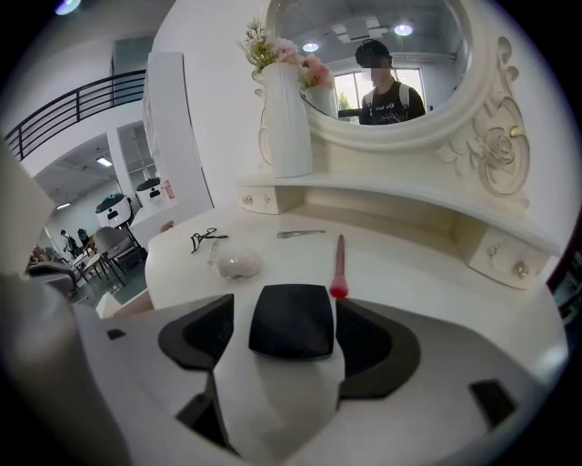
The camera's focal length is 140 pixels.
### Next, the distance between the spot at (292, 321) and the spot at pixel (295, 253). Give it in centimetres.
About 11.4 cm.

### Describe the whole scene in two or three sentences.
A gripper reaches toward a cream-white vanity with a few small items on top, including a red brush-like tool, a clear dish and a dark eyelash curler. Behind them are a vase of flowers and an ornate framed mirror reflecting a person in a dark cap and top. To the left, a large room with chairs, tables and a railed upper level can be seen.

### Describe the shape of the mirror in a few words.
Rounded, like an oval

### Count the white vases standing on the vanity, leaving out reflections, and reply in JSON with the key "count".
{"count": 1}

